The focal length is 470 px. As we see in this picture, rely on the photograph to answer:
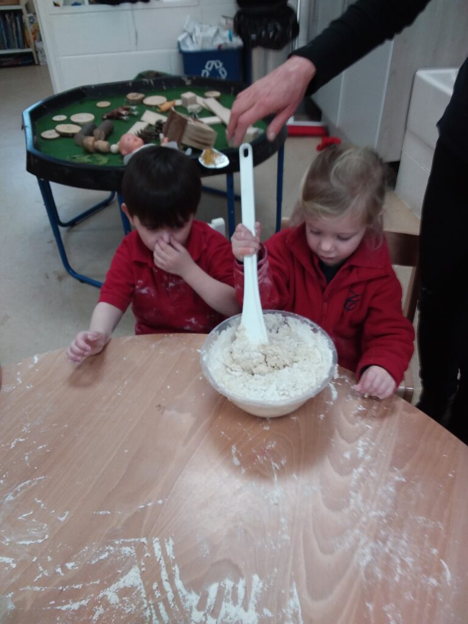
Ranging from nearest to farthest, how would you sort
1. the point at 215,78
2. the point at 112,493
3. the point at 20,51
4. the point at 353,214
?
1. the point at 112,493
2. the point at 353,214
3. the point at 215,78
4. the point at 20,51

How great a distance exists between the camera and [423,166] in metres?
2.61

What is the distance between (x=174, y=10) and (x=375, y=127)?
5.85 feet

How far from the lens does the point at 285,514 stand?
606 millimetres

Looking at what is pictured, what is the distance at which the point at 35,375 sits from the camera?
82 centimetres

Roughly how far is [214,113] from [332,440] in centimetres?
196

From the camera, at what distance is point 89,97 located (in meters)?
2.55

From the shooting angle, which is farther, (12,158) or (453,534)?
(12,158)

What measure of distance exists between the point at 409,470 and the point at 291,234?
1.84 feet

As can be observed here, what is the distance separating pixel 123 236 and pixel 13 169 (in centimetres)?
132

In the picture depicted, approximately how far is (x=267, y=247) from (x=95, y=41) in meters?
3.13

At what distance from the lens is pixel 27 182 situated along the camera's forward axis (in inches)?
127

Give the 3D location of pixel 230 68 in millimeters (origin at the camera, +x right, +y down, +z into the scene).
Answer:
(-28, -1736, 3367)

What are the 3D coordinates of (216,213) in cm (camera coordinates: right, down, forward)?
(-10, -58, 279)

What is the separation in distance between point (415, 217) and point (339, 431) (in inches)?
89.2

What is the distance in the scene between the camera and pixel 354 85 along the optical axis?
2.99m

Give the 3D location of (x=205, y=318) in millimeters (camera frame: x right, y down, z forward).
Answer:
(-75, 17, 1219)

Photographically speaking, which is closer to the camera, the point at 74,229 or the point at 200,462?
the point at 200,462

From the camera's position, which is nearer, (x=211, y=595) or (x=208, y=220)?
(x=211, y=595)

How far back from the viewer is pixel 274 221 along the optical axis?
8.84 ft

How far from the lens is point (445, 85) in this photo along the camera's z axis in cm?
244

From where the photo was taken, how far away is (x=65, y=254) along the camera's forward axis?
2283 mm

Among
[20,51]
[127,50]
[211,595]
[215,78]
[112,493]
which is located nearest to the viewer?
[211,595]
